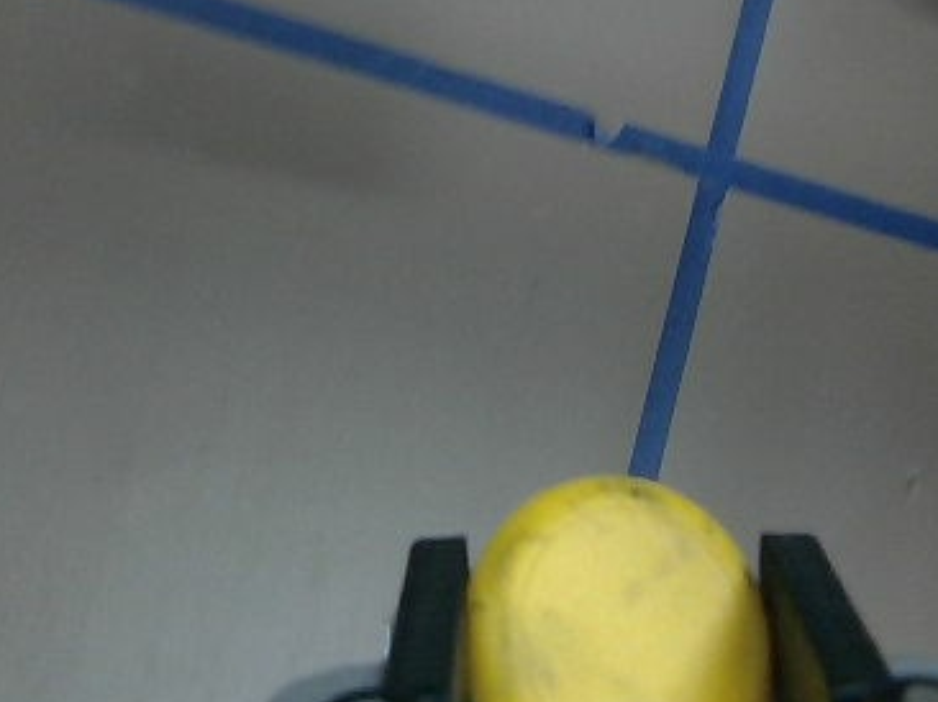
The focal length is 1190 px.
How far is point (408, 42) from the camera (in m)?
0.344
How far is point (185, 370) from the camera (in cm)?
32.6
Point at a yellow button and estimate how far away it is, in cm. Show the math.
Location: (616, 631)
Opposite edges: (470, 636), (765, 636)
Size in pixels = 765 − 470 = 295 px
True size ≈ 3.5 cm
Distance from the camera = focal length × true size / size in pixels = 1190 × 3.5 / 295 = 14.1 cm
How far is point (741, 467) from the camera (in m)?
0.377
